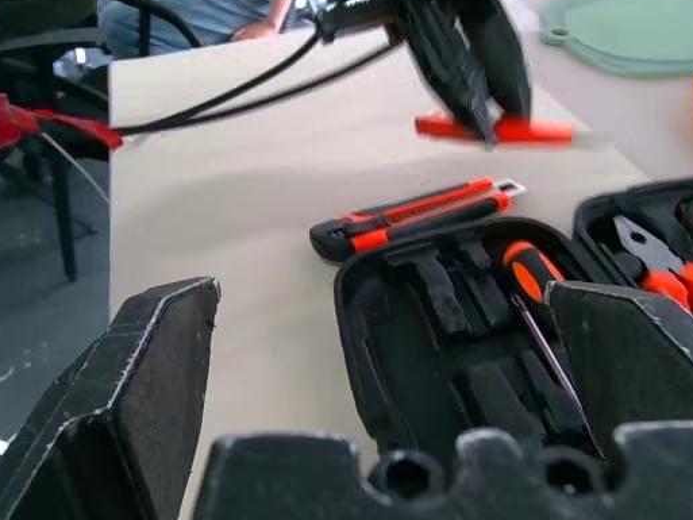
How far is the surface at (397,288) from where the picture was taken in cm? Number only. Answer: 31.4
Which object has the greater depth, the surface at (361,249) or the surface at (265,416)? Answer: surface at (361,249)
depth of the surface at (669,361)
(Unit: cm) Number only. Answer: 6.6
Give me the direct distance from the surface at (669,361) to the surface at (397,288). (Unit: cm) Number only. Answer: 24.8
